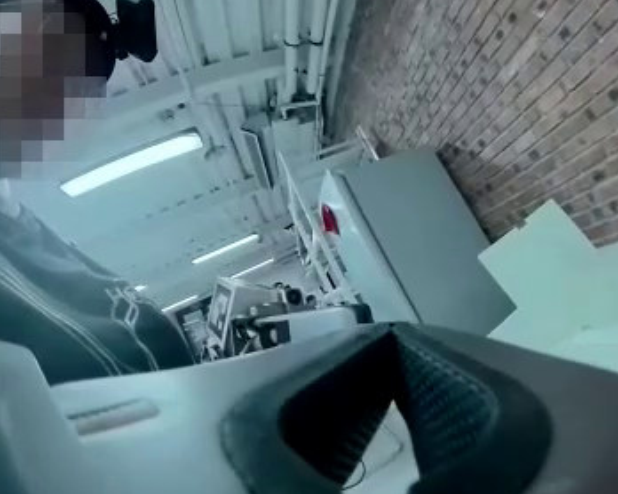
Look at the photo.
Can you tell how far the surface at [269, 215] is from the camera in meters?
~4.20 m.
Who's closer to the camera, the surface at [542, 66] or the surface at [171, 175]?
The surface at [542, 66].
Let me check the distance from the surface at [269, 215] to the surface at [226, 43]. Give it in meters.
~2.71 m.
